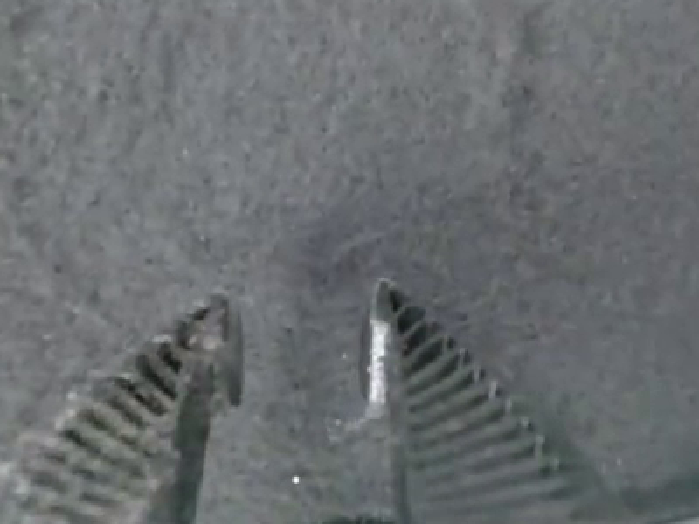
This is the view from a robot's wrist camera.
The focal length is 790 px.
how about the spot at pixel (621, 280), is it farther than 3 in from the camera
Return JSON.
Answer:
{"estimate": true}
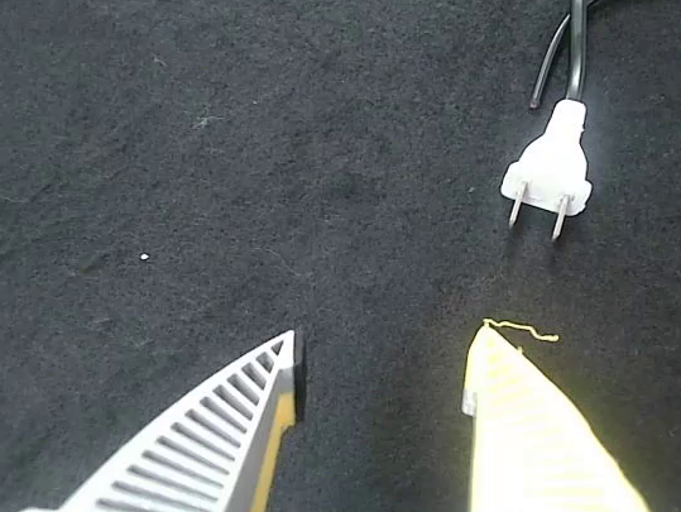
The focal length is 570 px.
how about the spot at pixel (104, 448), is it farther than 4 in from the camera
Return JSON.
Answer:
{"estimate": true}
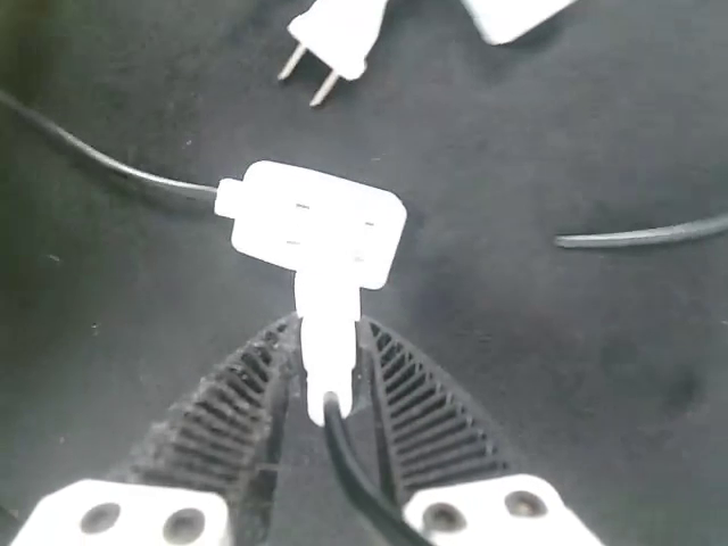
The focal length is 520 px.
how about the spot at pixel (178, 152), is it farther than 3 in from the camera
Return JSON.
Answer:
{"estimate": true}
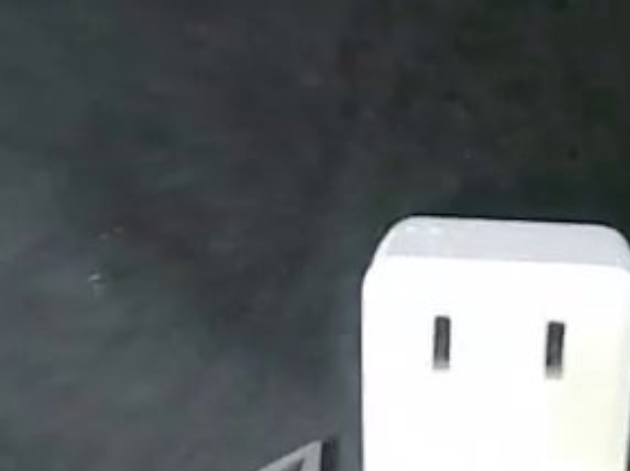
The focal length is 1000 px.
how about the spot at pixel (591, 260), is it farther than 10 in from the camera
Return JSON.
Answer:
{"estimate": false}
